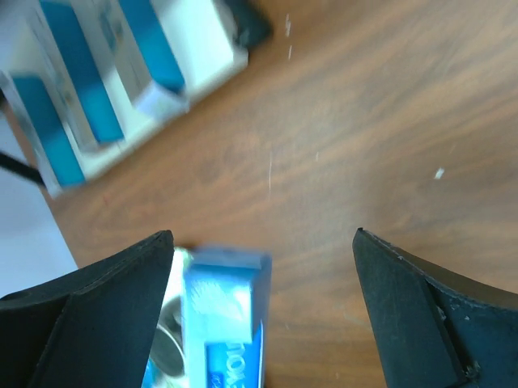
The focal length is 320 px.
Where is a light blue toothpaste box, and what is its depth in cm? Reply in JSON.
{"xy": [227, 282], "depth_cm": 15.2}
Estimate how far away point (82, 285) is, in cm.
8.3
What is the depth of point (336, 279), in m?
0.332
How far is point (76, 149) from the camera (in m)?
0.493
